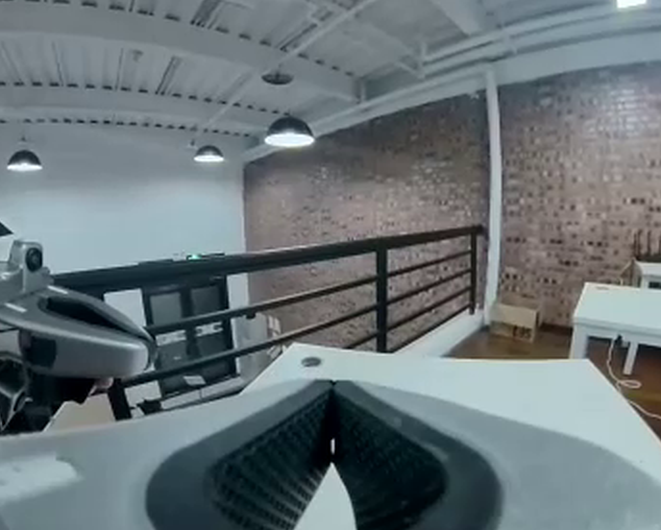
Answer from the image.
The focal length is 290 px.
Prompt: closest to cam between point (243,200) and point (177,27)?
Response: Point (177,27)

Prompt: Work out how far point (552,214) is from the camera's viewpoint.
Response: Around 6.8 feet

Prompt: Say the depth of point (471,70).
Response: Around 7.2 feet

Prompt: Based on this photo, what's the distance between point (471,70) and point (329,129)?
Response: Around 7.4 feet

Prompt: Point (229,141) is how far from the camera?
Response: Around 18.1 feet

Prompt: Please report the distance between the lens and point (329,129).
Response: Around 13.1 feet

